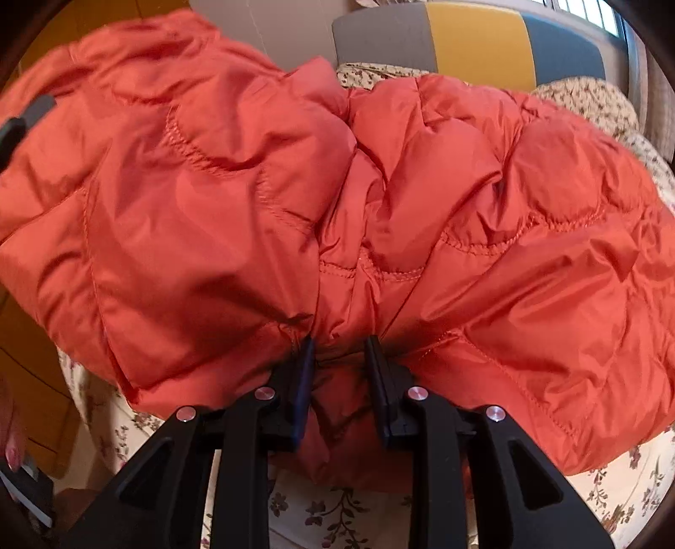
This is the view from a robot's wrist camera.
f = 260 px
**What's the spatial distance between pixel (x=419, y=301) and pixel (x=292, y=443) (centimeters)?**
7.8 cm

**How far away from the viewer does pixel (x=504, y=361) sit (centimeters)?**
9.6 cm

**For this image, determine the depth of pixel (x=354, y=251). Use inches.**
4.7 in

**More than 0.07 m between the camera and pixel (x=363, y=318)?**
yes

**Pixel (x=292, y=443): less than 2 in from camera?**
no

